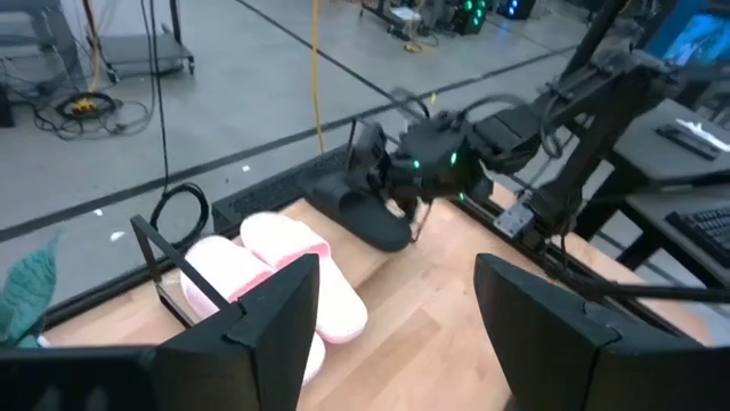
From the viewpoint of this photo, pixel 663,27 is 822 mm away.
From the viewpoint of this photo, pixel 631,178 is 896 mm away.
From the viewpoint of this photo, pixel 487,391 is 550 mm away.
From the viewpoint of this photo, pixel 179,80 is 2579 mm away.
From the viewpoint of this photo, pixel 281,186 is 1145 mm away.
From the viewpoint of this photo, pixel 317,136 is 2446 mm away.
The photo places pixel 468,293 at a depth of 677 mm.
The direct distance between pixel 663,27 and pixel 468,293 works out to 754 mm.
